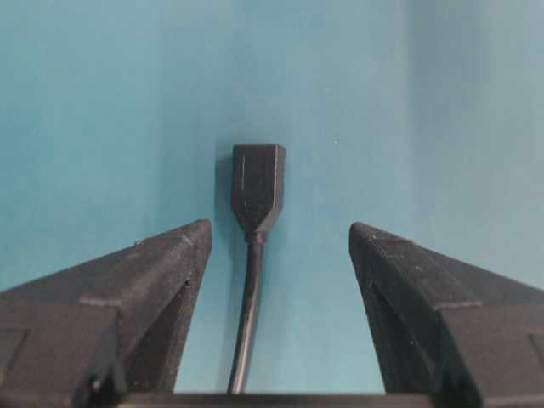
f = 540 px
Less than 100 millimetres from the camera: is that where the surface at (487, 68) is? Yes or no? no
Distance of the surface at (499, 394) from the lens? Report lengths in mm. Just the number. 63
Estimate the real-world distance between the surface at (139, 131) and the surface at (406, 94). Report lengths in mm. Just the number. 91
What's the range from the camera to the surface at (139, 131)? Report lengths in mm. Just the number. 182
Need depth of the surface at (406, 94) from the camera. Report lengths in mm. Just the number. 184
